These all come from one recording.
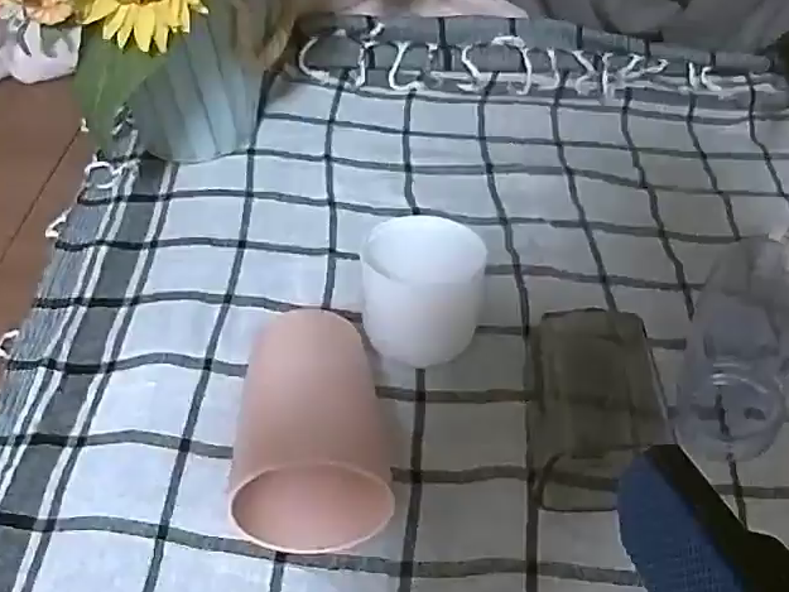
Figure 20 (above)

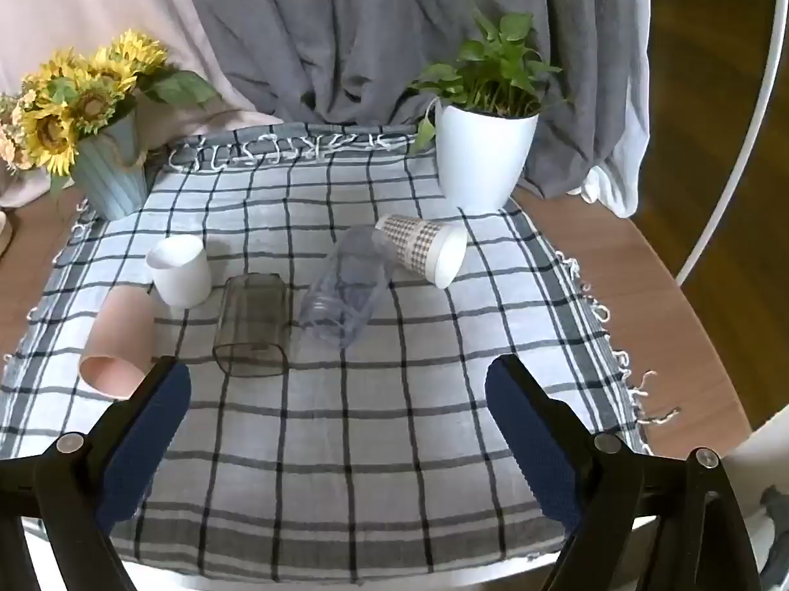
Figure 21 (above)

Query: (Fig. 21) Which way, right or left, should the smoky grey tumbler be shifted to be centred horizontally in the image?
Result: right
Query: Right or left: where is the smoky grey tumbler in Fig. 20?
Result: right
